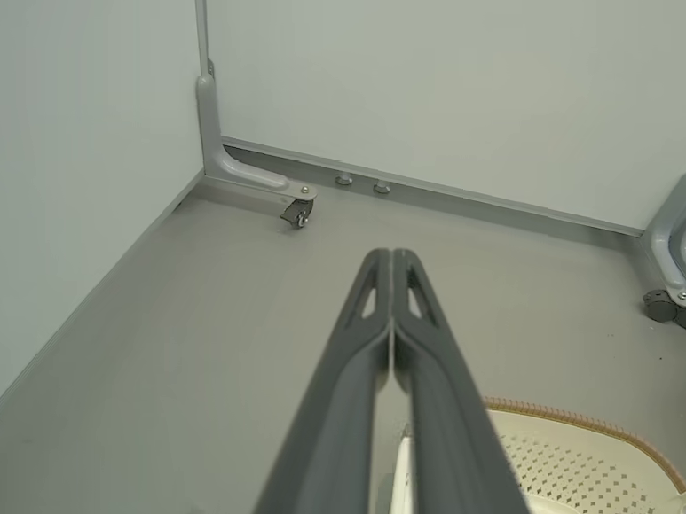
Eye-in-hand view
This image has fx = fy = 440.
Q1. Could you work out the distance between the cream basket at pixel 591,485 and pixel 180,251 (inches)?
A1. Approximately 27.2 inches

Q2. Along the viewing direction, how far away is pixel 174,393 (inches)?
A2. Approximately 23.1 inches

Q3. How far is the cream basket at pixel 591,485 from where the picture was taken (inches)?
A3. Approximately 19.1 inches

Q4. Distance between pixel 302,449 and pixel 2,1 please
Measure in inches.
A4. Approximately 18.0 inches

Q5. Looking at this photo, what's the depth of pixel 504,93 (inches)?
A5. Approximately 29.4 inches

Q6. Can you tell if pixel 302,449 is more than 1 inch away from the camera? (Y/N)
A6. Y

